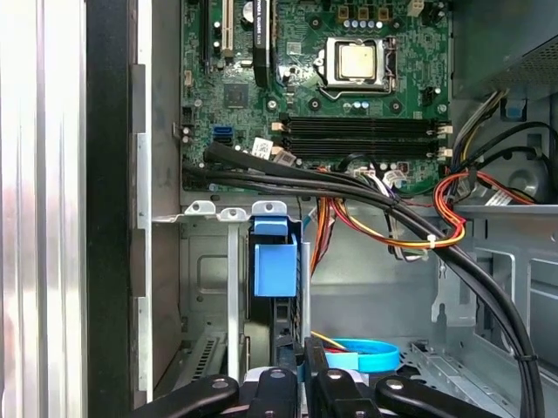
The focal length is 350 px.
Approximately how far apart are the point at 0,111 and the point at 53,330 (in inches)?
8.31

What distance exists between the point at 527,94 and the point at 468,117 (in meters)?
0.053

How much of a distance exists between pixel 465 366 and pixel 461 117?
0.743 ft

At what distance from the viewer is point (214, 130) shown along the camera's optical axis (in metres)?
0.305

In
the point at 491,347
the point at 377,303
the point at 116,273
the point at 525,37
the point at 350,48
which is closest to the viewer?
the point at 116,273

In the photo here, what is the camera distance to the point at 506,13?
25.2cm

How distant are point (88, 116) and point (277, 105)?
0.618 ft

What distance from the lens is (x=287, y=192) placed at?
241 millimetres

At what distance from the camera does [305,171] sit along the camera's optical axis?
0.244 metres

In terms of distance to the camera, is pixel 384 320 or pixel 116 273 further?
pixel 384 320

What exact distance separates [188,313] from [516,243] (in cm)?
27.2

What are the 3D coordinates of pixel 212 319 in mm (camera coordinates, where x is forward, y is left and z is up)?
(323, 63, -99)

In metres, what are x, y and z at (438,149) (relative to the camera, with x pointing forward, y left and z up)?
(0.303, -0.140, 0.057)

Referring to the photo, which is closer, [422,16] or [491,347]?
[491,347]

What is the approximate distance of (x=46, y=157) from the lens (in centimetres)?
31.9

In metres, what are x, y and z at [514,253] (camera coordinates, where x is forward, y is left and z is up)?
(0.234, -0.161, -0.028)

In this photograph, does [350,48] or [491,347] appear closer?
[491,347]

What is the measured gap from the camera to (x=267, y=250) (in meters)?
0.171

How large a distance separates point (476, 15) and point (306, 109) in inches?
6.40

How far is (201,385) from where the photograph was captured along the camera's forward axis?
10.3cm

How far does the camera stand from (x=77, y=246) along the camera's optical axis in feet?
1.056

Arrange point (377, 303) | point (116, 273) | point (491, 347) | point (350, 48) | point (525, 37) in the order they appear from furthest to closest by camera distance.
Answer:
point (377, 303)
point (350, 48)
point (491, 347)
point (525, 37)
point (116, 273)

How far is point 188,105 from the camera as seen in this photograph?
1.003 ft
